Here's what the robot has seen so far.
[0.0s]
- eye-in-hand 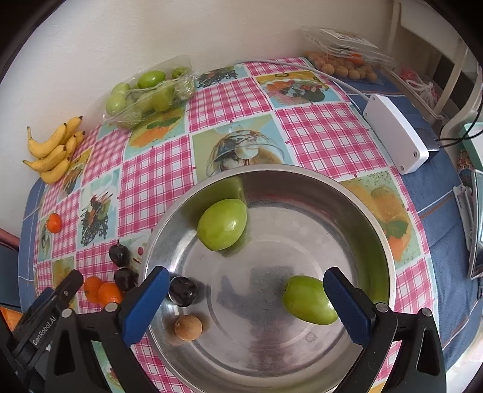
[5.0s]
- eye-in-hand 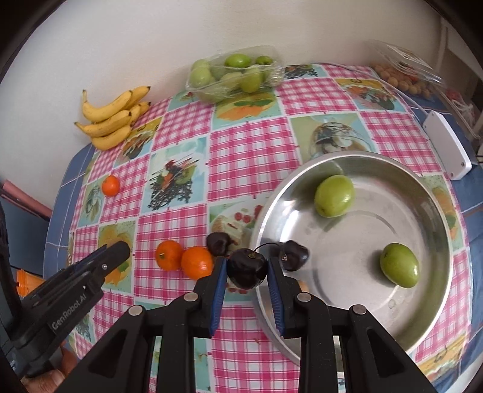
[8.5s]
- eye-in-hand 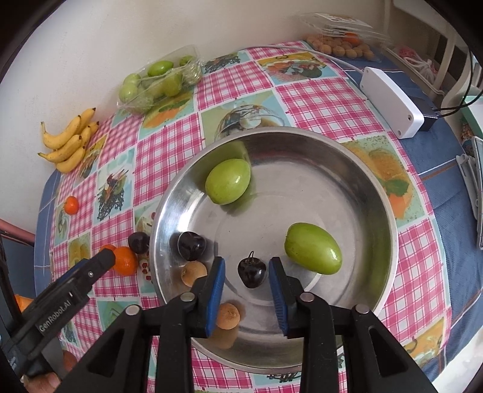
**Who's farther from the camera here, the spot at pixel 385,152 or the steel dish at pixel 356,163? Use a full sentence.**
When the spot at pixel 385,152 and the steel dish at pixel 356,163 are compared by camera distance, the farther is the spot at pixel 385,152.

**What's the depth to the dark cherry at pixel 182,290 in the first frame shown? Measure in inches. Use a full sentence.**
Along the camera's viewing axis, the dark cherry at pixel 182,290 in the first frame shown is 5.9 inches out.

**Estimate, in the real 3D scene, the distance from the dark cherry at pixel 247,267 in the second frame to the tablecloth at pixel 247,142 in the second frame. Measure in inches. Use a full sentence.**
The distance separating the dark cherry at pixel 247,267 in the second frame and the tablecloth at pixel 247,142 in the second frame is roughly 7.5 inches.

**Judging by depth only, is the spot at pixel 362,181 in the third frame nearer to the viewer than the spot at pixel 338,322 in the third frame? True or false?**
False

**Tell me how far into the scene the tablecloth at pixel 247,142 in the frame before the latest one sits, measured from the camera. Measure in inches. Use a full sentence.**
The tablecloth at pixel 247,142 in the frame before the latest one has a depth from the camera of 9.9 inches.

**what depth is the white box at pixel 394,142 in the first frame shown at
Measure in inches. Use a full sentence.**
Looking through the camera, the white box at pixel 394,142 in the first frame shown is about 6.7 inches away.

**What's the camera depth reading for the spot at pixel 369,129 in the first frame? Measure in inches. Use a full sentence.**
The distance from the camera to the spot at pixel 369,129 in the first frame comes out to 8.0 inches.

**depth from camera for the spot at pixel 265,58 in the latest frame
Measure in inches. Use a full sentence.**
Looking through the camera, the spot at pixel 265,58 in the latest frame is about 10.6 inches away.

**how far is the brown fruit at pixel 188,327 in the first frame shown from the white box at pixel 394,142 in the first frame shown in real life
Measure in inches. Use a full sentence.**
The distance separating the white box at pixel 394,142 in the first frame shown and the brown fruit at pixel 188,327 in the first frame shown is roughly 12.5 inches.

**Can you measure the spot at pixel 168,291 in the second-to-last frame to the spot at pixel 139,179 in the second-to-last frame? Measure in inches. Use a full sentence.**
Between the spot at pixel 168,291 in the second-to-last frame and the spot at pixel 139,179 in the second-to-last frame, the distance is 7.9 inches.

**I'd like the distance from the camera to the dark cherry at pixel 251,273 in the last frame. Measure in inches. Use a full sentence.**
The distance from the camera to the dark cherry at pixel 251,273 in the last frame comes out to 5.9 inches.

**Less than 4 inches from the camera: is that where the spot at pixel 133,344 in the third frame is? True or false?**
True

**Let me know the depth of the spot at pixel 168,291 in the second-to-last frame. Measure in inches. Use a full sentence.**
The camera is separated from the spot at pixel 168,291 in the second-to-last frame by 8.0 inches.

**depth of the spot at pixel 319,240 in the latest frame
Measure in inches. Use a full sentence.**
By my estimate, the spot at pixel 319,240 in the latest frame is 5.3 inches from the camera.

